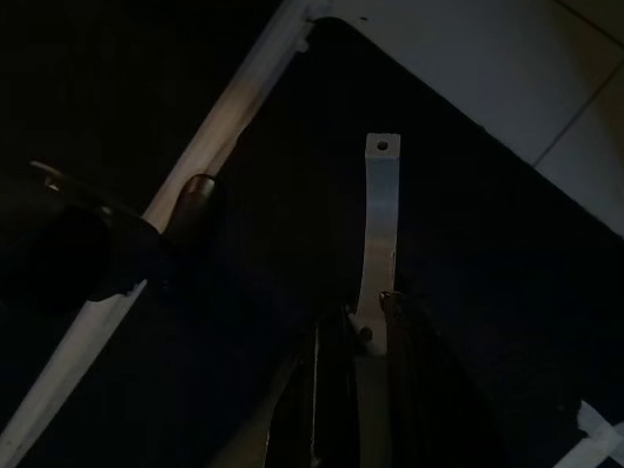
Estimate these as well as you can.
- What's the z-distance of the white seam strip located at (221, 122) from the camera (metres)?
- It's 0.650 m away.
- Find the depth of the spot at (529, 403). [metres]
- Roughly 0.562 m from the viewpoint.
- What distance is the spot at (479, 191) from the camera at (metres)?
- Estimated at 0.591 m.
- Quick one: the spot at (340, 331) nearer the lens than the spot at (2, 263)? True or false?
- True
